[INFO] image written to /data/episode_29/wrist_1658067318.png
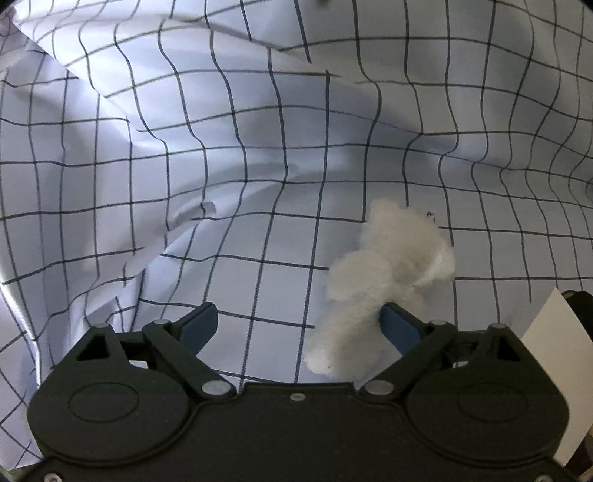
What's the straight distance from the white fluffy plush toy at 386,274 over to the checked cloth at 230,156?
roughly 178 mm

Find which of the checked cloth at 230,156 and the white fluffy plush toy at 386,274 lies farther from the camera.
the checked cloth

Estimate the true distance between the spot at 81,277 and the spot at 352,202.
roughly 218 mm

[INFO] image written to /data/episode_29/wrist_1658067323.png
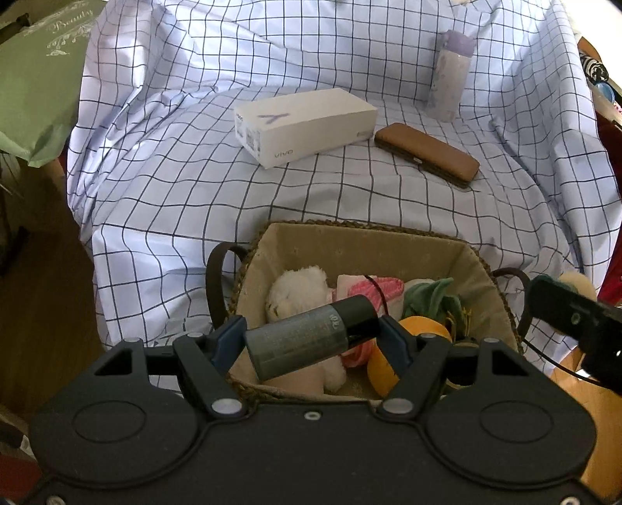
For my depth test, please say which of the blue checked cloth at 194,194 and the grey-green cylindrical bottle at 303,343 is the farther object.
the blue checked cloth

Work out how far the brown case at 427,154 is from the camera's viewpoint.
roughly 353 mm

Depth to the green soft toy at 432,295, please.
roughly 247 mm

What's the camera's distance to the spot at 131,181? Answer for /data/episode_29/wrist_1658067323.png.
roughly 325 mm

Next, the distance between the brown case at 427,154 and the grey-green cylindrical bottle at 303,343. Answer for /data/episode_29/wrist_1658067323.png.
roughly 325 mm

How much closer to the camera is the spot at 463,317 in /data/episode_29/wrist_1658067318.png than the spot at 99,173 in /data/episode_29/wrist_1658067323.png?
158 mm

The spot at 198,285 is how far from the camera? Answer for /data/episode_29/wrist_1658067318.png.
roughly 210 mm

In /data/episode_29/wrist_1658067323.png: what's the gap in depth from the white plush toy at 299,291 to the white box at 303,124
roughly 77 mm

